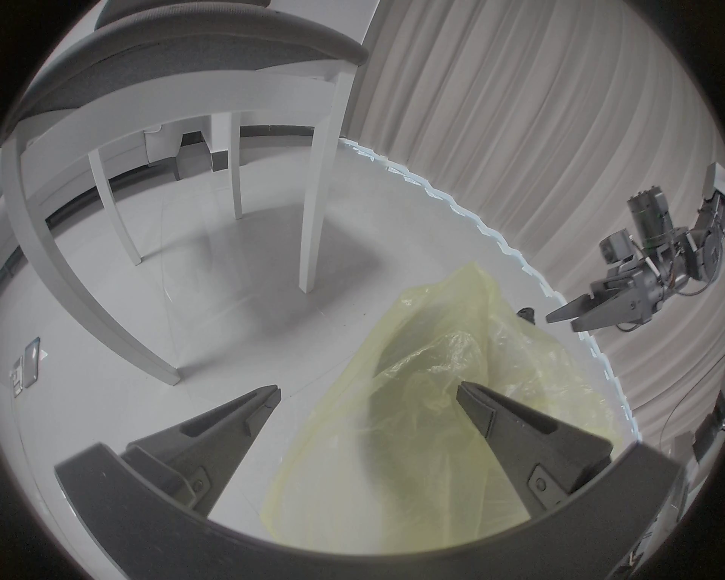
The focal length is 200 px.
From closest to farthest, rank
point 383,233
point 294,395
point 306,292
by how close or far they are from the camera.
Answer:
point 294,395
point 306,292
point 383,233

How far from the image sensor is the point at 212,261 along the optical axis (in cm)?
41.7

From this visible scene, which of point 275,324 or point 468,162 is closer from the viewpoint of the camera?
point 275,324

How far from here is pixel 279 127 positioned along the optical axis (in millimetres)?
1275

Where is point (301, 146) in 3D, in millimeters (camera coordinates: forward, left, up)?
(1193, 455, 1063)

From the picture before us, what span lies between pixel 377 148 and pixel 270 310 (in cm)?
162.7

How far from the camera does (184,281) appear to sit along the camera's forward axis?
0.359 metres

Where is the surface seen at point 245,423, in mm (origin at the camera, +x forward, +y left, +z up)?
(61, 47, -52)

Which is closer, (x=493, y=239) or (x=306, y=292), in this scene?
(x=306, y=292)

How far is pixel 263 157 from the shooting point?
0.912m

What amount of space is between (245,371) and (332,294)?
0.251 meters

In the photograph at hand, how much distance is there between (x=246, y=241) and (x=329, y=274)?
257mm

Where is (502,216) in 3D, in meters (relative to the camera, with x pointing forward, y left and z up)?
(1.004, -0.862, 0.462)

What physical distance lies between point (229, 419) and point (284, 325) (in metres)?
0.345

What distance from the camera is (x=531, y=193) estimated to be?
2.727 feet

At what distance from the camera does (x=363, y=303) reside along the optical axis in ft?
1.547

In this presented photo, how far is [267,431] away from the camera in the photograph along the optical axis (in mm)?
255

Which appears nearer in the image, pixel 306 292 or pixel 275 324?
pixel 275 324

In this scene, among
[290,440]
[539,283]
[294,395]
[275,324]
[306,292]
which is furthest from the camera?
[539,283]

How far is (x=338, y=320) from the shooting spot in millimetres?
423

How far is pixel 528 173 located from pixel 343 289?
3.934ft

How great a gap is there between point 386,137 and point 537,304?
155.7cm

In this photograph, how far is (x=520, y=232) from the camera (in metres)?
0.933
